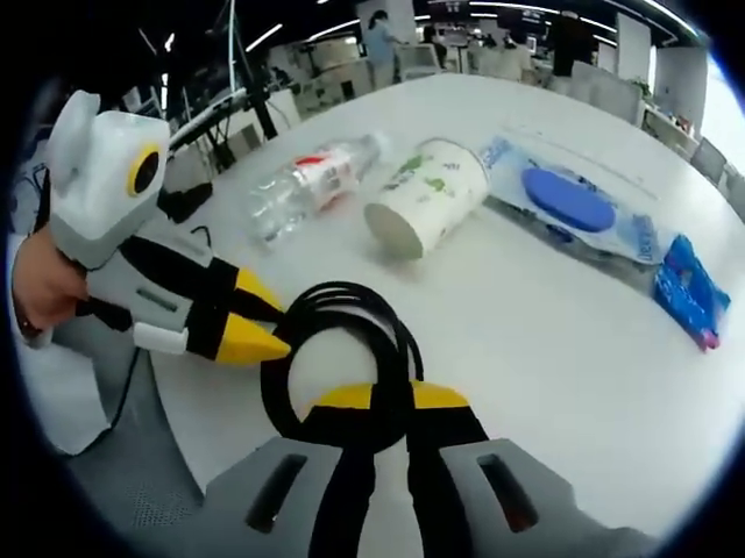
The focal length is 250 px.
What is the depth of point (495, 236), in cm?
18.5
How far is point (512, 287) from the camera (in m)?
0.155
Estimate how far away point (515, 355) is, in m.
0.127
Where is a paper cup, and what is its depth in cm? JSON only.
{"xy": [440, 183], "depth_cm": 15.1}
